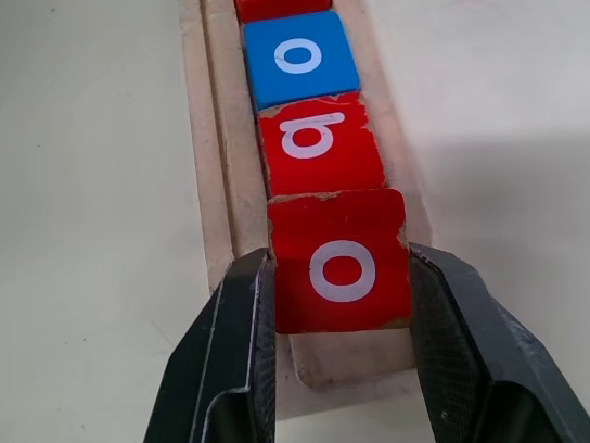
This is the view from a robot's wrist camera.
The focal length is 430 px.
Along the camera's viewing axis, the spot at column 379, row 349 is 103 millimeters out.
Along the camera's viewing axis, the spot at column 226, row 130 is 126 millimeters out.
Along the camera's viewing axis, the spot at column 199, row 146 is 126 millimeters out.
Along the camera's viewing axis, the spot at column 328, row 112 is 115 millimeters out.
Along the camera's viewing axis, the spot at column 340, row 77 is 119 millimeters out.
Along the camera's viewing axis, the spot at column 400, row 291 is 92 millimeters out.
The camera is separated from the spot at column 299, row 410 by 98 millimeters.
